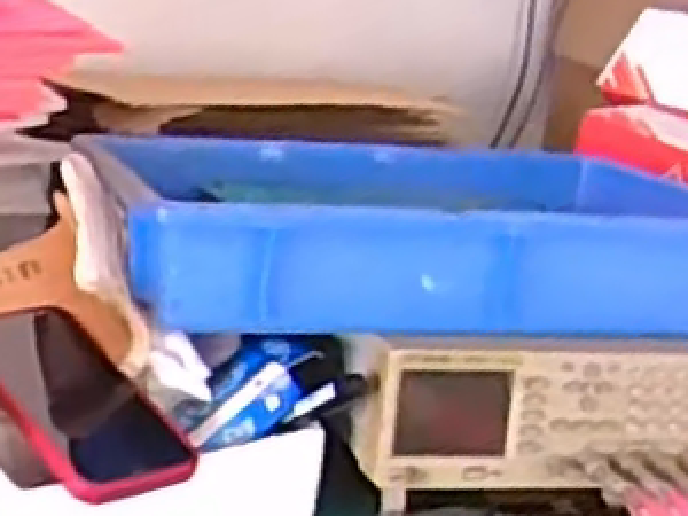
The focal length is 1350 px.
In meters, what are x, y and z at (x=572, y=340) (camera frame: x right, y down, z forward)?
(0.131, 0.047, 0.802)

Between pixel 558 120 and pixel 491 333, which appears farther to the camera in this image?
pixel 558 120

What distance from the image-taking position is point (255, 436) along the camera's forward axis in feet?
2.573

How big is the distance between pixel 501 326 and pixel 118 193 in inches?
9.76

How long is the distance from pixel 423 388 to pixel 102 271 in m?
0.194

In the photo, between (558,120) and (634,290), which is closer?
(634,290)

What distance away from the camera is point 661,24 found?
1.319 metres

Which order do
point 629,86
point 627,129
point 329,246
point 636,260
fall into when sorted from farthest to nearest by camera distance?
point 629,86
point 627,129
point 636,260
point 329,246

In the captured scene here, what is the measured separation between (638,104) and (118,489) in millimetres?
735

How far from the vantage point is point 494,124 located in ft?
5.402

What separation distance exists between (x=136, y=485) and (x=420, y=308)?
0.197 metres

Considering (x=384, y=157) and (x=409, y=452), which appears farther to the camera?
(x=384, y=157)

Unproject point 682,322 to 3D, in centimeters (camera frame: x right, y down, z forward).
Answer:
(20.7, 3.9, 85.9)

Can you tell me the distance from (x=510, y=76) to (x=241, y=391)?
910 mm

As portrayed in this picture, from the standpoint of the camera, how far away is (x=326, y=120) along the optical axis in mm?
1208

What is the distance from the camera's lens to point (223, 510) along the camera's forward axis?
0.754 meters

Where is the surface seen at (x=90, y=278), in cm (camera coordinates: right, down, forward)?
(-14.4, 1.2, 76.0)

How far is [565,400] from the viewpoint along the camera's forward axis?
31.72 inches

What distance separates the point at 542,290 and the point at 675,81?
0.550 m

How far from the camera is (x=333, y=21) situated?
1.659 metres

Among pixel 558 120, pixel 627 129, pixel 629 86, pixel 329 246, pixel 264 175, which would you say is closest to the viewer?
pixel 329 246

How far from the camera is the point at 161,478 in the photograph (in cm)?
72.9

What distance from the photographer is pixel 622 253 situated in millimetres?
821
